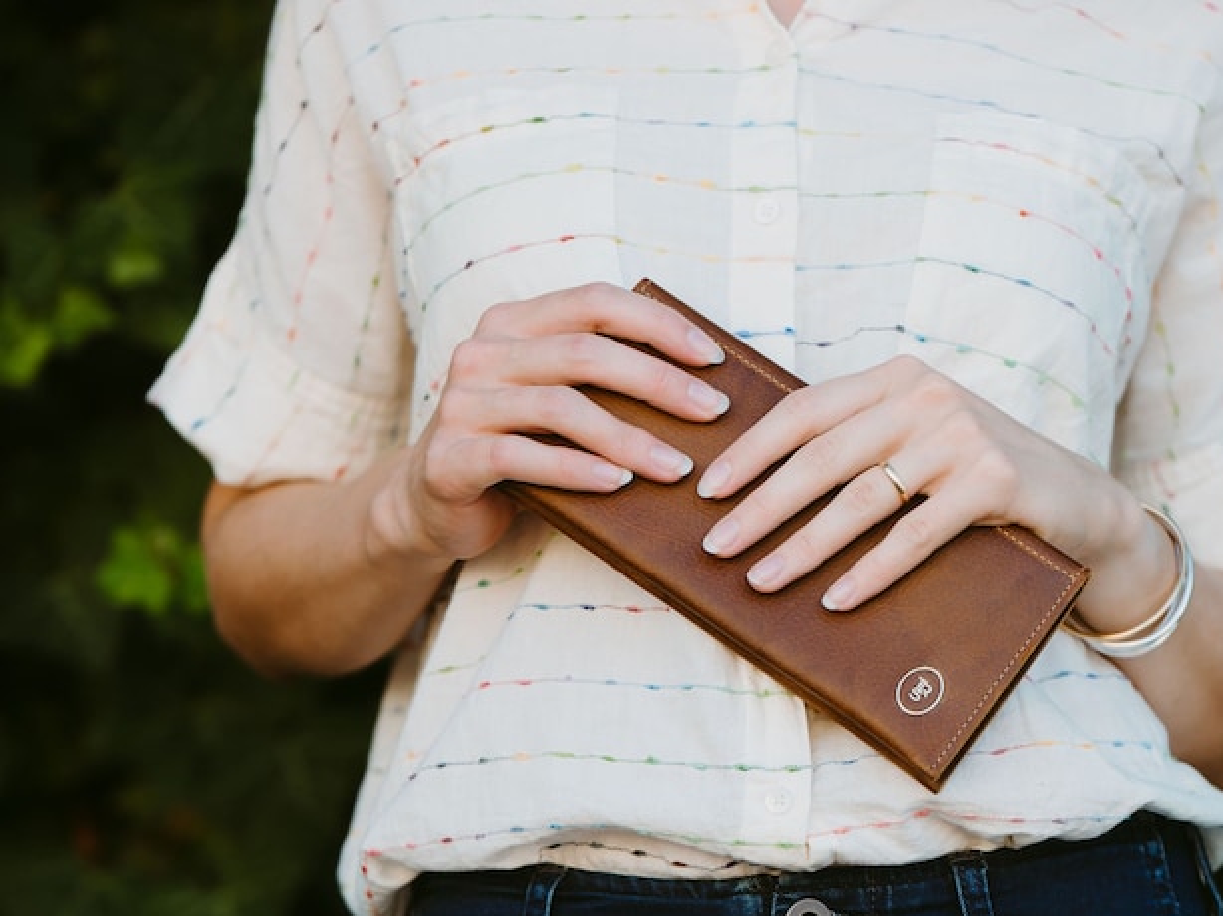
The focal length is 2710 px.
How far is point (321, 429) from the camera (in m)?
1.20
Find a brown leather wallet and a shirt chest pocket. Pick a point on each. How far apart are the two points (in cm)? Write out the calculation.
Brown leather wallet: at (789, 636), depth: about 100.0 cm
Shirt chest pocket: at (1034, 269), depth: about 108.0 cm
Offset in the image plane: about 17.4 cm
Depth offset = 108.0 - 100.0 = 8.0 cm
Distance = sqrt(offset in the image plane^2 + depth offset^2) = sqrt(17.4^2 + 8.0^2) = 19.2 cm
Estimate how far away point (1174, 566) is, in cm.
112.0
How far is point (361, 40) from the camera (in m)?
1.12
